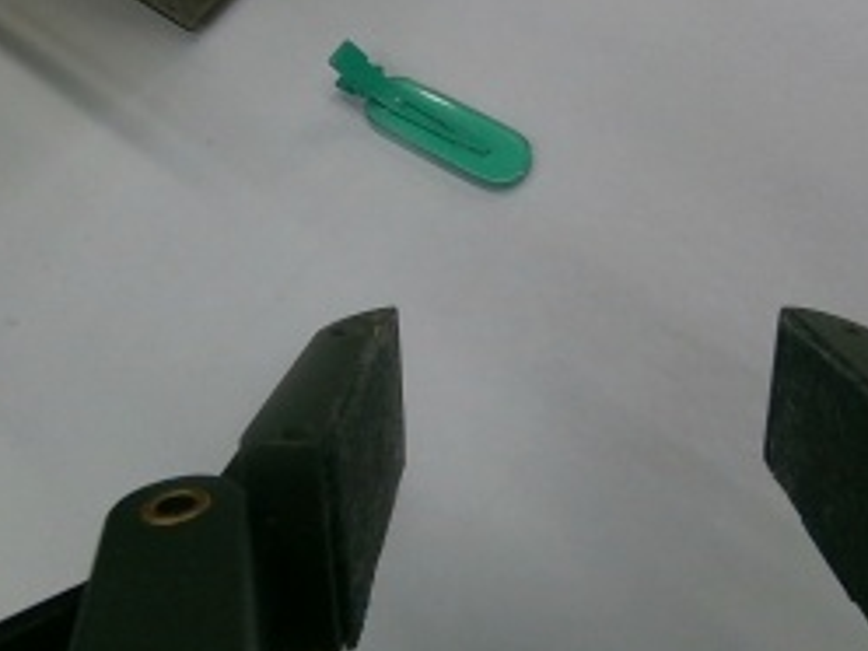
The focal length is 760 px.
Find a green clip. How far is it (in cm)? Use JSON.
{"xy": [435, 124], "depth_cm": 18.0}
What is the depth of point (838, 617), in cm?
13.8
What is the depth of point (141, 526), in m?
0.063
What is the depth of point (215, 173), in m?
0.187
